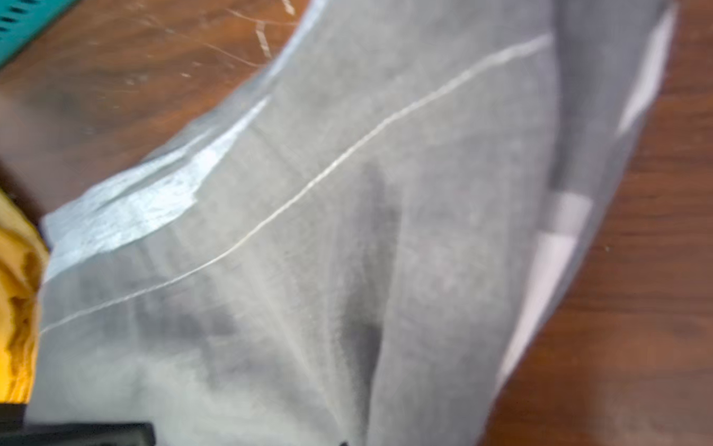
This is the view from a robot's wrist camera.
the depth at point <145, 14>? Maybe 18.1cm.
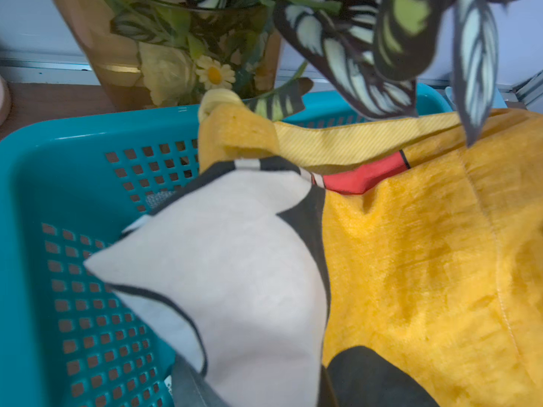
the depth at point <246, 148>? Maybe 9.9cm.
